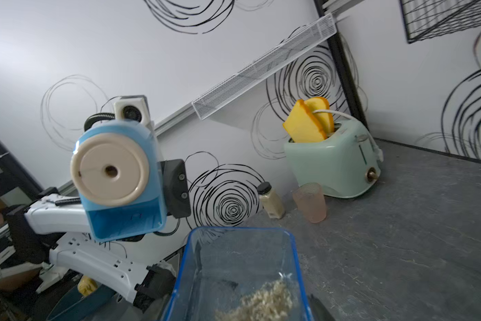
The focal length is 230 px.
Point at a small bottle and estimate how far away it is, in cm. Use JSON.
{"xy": [269, 197], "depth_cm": 66.4}
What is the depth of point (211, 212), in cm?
84.0
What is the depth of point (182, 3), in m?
0.647
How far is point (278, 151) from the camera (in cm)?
82.0
